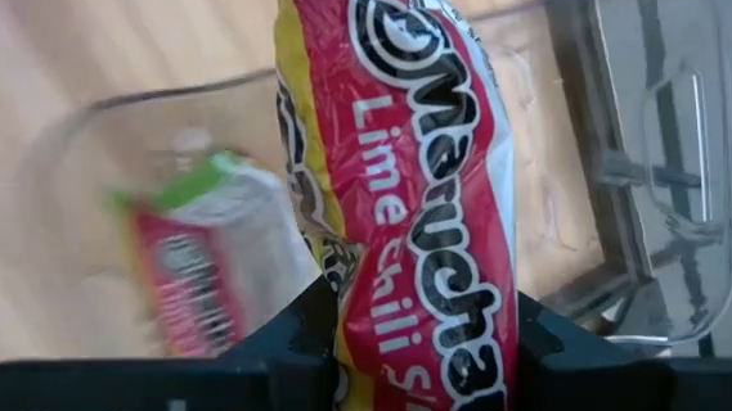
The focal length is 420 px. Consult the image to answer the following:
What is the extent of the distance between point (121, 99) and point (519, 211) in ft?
0.844

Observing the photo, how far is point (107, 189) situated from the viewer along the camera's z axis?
21.6cm

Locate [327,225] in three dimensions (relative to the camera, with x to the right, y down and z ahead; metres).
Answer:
(-0.007, 0.003, 0.071)

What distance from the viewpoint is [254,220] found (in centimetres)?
24.1

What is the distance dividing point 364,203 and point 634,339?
0.391 meters

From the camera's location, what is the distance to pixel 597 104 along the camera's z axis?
305 mm

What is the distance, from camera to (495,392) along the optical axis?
0.062m

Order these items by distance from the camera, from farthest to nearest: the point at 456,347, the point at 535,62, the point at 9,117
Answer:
the point at 535,62 → the point at 9,117 → the point at 456,347

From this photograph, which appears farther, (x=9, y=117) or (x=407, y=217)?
(x=9, y=117)

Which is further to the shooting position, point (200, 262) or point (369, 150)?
point (200, 262)

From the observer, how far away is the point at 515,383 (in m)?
0.066

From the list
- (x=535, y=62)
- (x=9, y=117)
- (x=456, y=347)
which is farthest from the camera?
(x=535, y=62)

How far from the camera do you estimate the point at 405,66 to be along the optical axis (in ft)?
0.216

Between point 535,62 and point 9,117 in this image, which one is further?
point 535,62

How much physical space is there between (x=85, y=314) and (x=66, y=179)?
0.241 ft

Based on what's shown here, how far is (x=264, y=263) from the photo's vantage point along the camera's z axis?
0.248m

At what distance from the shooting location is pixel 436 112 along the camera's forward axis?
2.60 inches

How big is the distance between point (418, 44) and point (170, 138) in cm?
19.1

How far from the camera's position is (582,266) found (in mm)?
325

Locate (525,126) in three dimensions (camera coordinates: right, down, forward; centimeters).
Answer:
(11.1, -5.5, 28.7)

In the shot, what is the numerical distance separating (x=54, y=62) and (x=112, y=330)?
0.142m

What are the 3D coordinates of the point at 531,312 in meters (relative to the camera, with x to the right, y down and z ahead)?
(0.029, 0.019, 0.072)

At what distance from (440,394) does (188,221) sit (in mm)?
202
